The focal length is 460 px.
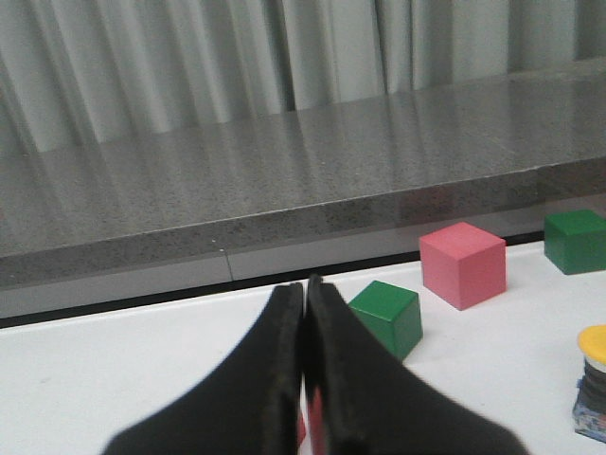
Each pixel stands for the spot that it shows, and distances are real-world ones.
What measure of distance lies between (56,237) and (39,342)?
12.4cm

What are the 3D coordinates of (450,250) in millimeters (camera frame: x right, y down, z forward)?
(148, 45, 471)

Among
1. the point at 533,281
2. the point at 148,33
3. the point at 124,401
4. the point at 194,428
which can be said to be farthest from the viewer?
the point at 148,33

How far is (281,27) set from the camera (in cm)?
112.8

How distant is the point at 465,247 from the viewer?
470 mm

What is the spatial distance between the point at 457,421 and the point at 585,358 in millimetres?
310

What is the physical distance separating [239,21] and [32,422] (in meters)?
0.952

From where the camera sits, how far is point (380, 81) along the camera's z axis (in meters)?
1.156

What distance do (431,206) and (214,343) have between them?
0.288 m

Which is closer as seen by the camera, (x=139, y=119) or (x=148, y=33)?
(x=148, y=33)

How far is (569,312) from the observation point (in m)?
0.446

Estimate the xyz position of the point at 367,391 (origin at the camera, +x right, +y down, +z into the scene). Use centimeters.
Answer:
(1.0, 2.8, 7.0)

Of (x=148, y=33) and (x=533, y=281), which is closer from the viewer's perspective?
(x=533, y=281)

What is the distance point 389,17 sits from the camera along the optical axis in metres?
1.103

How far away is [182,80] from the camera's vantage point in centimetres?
117.9

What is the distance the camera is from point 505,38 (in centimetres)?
112.9

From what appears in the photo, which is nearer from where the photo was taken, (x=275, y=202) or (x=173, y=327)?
(x=173, y=327)

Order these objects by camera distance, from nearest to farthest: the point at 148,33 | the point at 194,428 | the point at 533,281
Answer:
1. the point at 194,428
2. the point at 533,281
3. the point at 148,33

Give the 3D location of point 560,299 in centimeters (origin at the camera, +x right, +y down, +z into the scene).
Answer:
(25.5, 9.2, 46.6)

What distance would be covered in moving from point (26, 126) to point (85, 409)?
92.6cm

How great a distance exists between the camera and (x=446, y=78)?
1.206 m

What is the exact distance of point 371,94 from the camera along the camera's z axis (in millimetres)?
1160

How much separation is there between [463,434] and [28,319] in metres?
0.659
